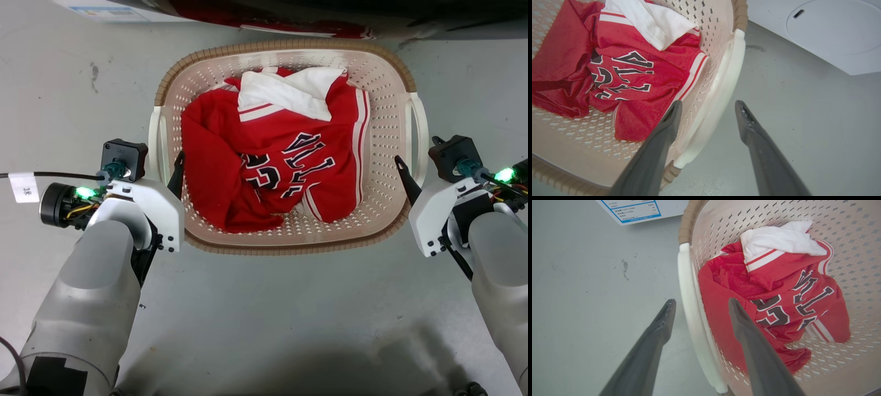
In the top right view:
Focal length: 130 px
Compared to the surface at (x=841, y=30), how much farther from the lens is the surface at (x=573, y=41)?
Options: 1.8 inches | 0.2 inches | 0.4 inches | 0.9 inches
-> 1.8 inches
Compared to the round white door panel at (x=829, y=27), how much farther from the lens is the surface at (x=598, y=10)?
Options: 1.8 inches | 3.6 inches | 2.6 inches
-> 2.6 inches
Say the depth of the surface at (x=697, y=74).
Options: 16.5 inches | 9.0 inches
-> 9.0 inches
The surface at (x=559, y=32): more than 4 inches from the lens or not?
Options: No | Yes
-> Yes
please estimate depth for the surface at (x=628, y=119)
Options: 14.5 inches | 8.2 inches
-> 8.2 inches
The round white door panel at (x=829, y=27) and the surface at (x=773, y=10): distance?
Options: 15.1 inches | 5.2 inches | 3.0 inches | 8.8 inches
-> 3.0 inches
